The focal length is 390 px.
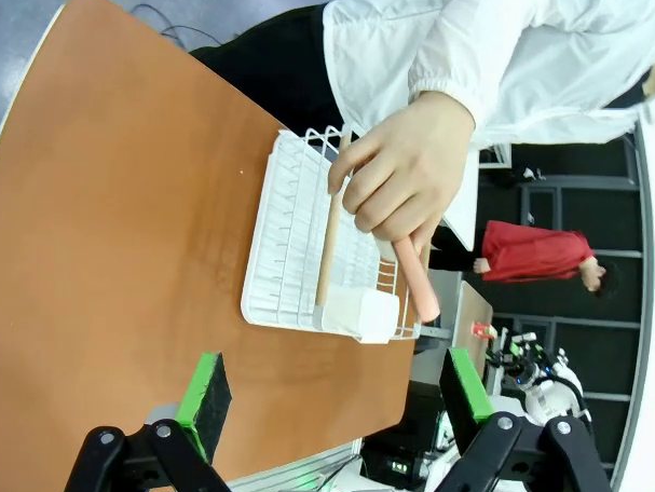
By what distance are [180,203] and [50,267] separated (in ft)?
0.62

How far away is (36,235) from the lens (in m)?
0.31

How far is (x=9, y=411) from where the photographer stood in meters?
0.27

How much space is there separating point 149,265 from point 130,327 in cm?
7.7

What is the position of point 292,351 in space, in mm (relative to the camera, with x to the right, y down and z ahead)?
(-62, 187, 677)

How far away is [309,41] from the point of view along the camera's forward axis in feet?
2.11

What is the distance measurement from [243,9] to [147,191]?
158.9cm

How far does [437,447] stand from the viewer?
188.6 centimetres

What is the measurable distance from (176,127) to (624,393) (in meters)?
5.01

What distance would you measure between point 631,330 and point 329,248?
4807 millimetres

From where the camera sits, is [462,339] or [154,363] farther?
[462,339]

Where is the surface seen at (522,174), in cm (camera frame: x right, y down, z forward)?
(271.9, -100.8, 493.2)

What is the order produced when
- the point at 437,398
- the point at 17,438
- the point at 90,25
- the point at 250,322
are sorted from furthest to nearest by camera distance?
the point at 437,398
the point at 250,322
the point at 90,25
the point at 17,438

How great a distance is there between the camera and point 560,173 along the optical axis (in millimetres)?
4640

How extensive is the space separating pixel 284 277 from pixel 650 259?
15.902 feet

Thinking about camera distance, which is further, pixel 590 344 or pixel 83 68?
pixel 590 344

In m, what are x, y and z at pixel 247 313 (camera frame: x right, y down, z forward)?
(-0.117, 0.099, 0.560)

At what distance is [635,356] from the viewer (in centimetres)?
342.9

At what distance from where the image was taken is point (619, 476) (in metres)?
2.89

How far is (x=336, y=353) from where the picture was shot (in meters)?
0.81

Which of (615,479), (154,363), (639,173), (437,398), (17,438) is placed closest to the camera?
(17,438)

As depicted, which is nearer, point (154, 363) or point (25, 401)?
point (25, 401)

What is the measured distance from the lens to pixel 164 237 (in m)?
0.45
